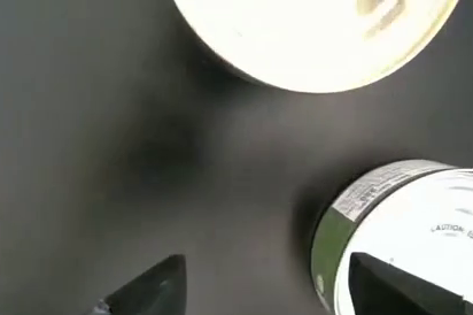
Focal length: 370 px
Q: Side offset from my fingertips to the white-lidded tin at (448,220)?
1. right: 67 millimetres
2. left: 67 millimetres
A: 1
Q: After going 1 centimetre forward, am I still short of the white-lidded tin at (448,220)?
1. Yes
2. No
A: 1
